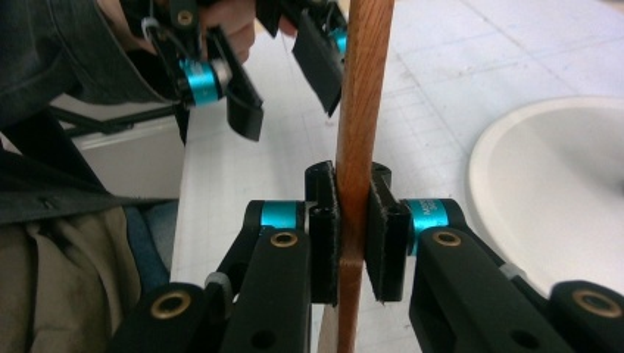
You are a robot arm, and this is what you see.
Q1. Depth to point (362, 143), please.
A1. 3 inches

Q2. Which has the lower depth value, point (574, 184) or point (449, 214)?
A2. point (449, 214)

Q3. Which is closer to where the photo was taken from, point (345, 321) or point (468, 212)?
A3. point (345, 321)

